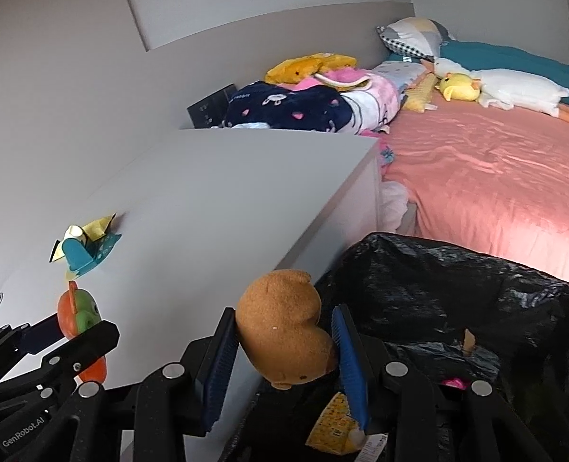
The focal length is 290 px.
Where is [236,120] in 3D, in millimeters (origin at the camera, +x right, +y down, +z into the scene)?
(-116, -268, 662)

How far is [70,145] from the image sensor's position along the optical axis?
1.493 feet

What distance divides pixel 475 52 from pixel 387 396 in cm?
186.9

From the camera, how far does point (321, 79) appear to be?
2.386ft

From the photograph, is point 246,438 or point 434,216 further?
point 434,216

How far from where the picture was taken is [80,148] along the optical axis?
0.47 meters

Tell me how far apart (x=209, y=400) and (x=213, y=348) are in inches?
0.77

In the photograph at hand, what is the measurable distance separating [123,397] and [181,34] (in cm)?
76.0

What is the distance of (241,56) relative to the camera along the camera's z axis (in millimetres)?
730

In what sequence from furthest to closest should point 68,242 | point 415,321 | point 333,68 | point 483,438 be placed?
point 333,68 → point 415,321 → point 68,242 → point 483,438

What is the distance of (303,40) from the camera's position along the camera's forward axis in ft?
3.00

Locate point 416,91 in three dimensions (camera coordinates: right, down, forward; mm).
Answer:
(594, -636, 1113)

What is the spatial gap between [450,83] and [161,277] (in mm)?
1409

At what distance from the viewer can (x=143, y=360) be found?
20.9cm

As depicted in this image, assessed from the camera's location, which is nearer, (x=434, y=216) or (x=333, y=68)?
(x=434, y=216)

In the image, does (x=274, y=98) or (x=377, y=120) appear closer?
(x=274, y=98)

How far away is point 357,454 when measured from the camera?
31.9 centimetres

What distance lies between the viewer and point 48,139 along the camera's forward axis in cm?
41.0

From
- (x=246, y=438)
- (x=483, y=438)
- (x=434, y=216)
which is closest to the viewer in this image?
(x=483, y=438)

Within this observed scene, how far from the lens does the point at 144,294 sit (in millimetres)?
267

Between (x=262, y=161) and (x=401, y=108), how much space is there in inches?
37.85

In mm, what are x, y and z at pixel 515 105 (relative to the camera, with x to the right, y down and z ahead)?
(1102, -616, 969)

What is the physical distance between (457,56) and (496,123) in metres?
0.67
